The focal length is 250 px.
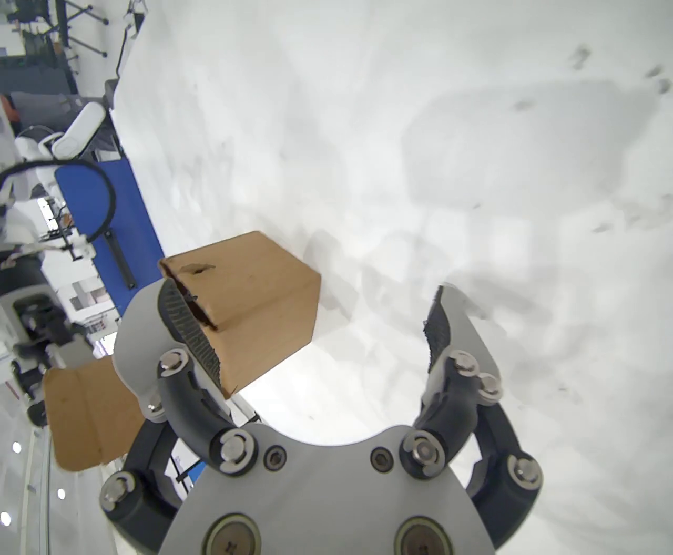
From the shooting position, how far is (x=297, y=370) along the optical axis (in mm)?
279

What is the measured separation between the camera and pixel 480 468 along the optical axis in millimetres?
73

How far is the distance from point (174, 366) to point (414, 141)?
121 mm

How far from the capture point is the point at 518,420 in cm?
11.7

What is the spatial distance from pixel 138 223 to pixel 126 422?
0.467 meters

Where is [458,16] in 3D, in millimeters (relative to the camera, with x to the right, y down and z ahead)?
(44, -89, 76)

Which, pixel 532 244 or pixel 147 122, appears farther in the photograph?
pixel 147 122

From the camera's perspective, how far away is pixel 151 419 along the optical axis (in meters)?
0.071

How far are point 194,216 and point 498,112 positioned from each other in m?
0.337

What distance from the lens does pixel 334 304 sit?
0.610 ft

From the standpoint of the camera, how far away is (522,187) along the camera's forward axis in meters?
0.084

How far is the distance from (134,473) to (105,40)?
3849mm

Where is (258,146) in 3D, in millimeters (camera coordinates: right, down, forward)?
(-49, -98, 178)

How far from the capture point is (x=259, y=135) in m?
0.172

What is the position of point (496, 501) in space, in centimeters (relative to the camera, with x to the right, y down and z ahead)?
(4.5, 5.8, 6.3)

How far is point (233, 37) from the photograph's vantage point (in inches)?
6.00

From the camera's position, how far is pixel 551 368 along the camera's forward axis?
9.8 cm

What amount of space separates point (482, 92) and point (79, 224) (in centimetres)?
68.5

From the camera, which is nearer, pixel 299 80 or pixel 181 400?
pixel 181 400

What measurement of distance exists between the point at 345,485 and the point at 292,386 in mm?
270

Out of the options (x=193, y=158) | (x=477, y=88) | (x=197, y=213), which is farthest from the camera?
(x=197, y=213)

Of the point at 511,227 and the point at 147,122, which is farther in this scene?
the point at 147,122

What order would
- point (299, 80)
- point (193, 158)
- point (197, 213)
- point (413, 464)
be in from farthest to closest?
point (197, 213) > point (193, 158) > point (299, 80) > point (413, 464)
